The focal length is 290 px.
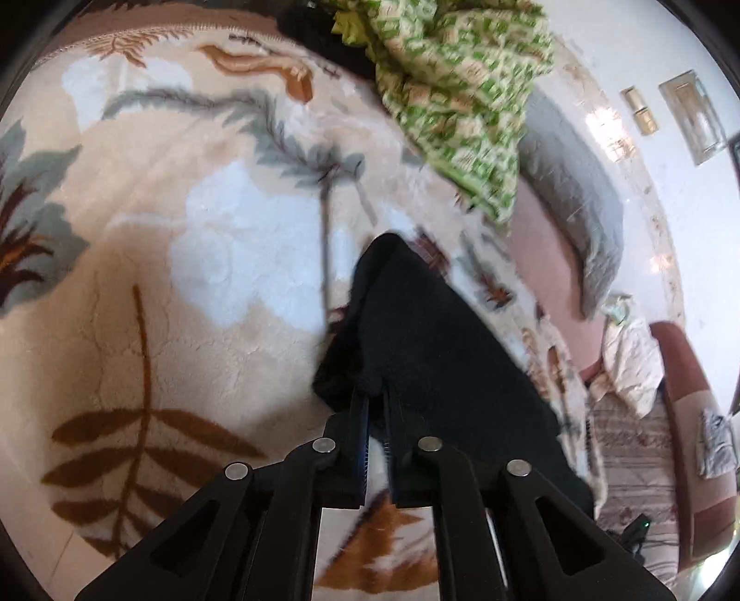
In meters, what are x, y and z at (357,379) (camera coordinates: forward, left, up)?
(0.119, 0.007, -0.027)

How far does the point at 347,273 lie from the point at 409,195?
0.176m

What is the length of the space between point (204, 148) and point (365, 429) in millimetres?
157

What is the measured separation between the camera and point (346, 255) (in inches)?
6.12

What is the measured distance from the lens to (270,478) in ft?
0.217

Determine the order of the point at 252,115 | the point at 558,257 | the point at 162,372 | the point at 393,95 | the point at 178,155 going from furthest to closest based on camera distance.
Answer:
the point at 558,257 > the point at 393,95 > the point at 252,115 > the point at 178,155 > the point at 162,372

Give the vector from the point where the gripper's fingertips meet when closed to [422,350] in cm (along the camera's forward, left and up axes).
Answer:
(2.5, -2.7, 1.6)

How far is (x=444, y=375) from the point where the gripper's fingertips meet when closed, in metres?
0.052

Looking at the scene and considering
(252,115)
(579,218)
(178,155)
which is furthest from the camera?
(579,218)

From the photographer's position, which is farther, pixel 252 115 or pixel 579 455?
pixel 579 455

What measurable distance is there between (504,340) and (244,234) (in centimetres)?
28.1

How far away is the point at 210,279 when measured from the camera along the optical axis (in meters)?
0.102

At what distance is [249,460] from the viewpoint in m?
0.087

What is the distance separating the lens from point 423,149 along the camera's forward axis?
0.399 meters

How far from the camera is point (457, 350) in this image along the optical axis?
0.176m

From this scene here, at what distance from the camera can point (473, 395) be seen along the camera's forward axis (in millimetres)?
176

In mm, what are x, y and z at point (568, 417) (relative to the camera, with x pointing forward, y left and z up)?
(465, -403, -211)

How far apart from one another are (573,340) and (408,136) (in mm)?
705

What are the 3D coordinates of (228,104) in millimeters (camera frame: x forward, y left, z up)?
(130, 96, 140)

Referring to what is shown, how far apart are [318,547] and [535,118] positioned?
0.759 metres

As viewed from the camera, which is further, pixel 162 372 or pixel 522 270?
pixel 522 270

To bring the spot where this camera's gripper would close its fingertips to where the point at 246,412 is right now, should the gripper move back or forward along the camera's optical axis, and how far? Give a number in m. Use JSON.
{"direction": "back", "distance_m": 0.036}

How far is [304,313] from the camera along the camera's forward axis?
0.427ft

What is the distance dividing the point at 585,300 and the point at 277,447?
0.793 m

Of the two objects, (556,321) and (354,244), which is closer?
(354,244)

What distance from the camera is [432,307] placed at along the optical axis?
0.172 meters

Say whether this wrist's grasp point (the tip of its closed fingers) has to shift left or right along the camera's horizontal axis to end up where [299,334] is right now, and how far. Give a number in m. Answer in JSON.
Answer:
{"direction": "left", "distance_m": 0.034}
